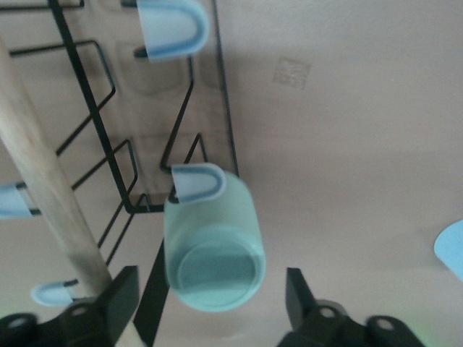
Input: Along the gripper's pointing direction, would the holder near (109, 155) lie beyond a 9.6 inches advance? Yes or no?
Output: no
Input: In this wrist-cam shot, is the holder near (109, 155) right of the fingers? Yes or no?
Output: no
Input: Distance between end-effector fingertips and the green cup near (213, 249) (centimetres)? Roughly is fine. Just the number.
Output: 2
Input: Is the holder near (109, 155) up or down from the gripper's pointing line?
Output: up
